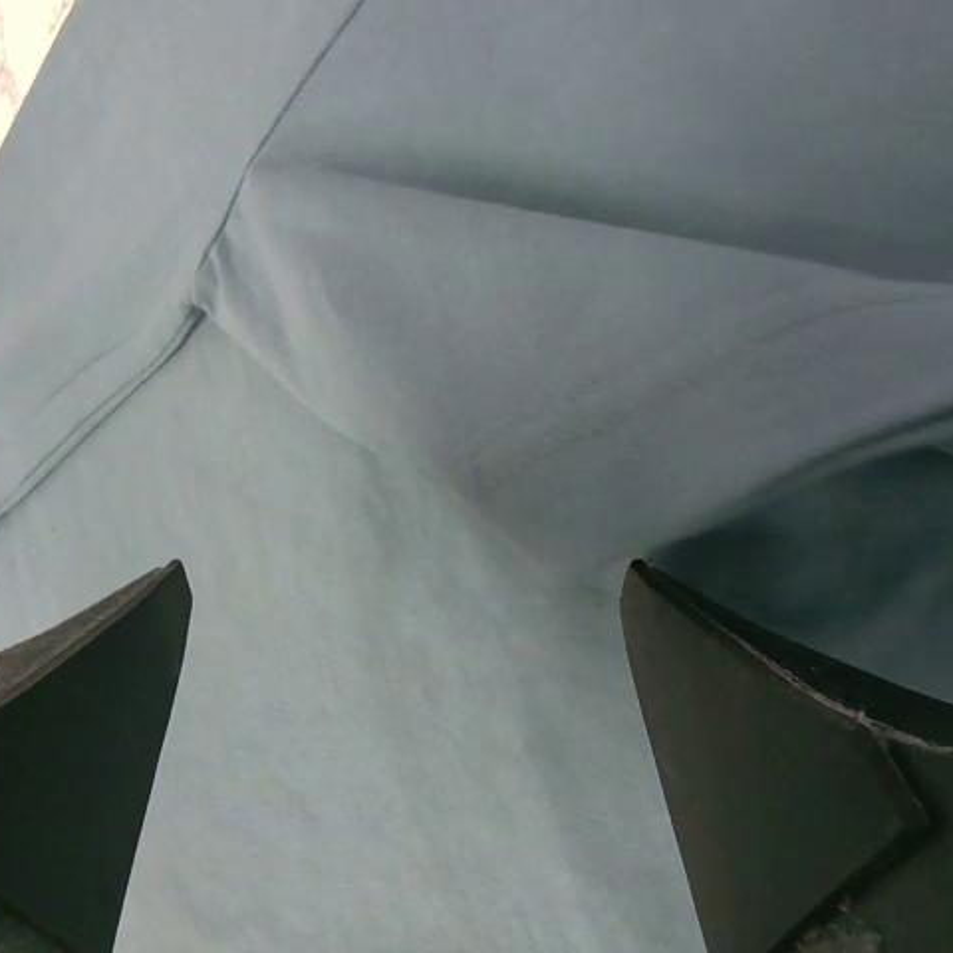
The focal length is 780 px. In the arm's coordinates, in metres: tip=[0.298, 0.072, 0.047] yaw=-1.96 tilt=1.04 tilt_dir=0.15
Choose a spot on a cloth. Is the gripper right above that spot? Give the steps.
Cloth: pixel (431, 308)
Spot straight below the gripper: (496, 567)
Offset right in the picture ≈ -0.013 m
Offset up in the picture ≈ 0.057 m
Picture right, in the arm's axes = (cos(yaw), sin(yaw)) = (cos(-1.96), sin(-1.96)) = (-0.379, -0.925)
Picture up, in the arm's axes = (-sin(yaw), cos(yaw)) = (0.925, -0.379)
Move = offset right × picture right + offset up × picture up = -0.013 × (-0.379, -0.925) + 0.057 × (0.925, -0.379) = (0.058, -0.010) m
Target = tip + move = (0.298, 0.072) + (0.058, -0.010) = (0.356, 0.062) m
Length of the move = √(0.058² + (-0.010)²) = 0.059 m
Lined up (within 0.02 m)? 0.059 ≥ 0.02, so no
